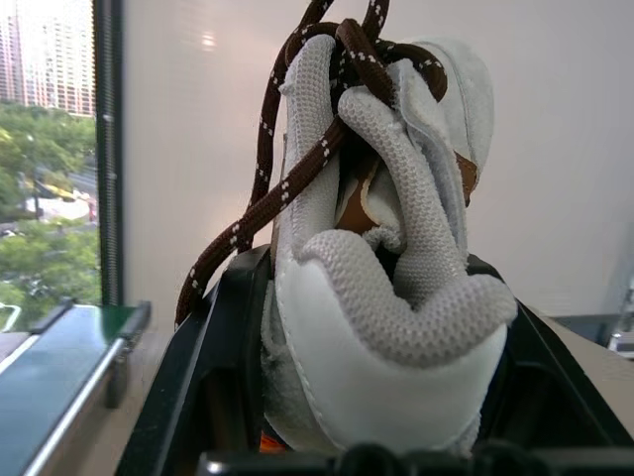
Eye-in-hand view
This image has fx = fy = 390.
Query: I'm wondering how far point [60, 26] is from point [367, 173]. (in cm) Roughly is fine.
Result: Just about 84 cm.
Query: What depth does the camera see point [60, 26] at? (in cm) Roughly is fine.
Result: Point [60, 26] sits about 68 cm away.
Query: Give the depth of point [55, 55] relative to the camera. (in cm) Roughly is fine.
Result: Estimated at 70 cm.
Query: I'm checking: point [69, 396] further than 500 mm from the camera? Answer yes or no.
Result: no
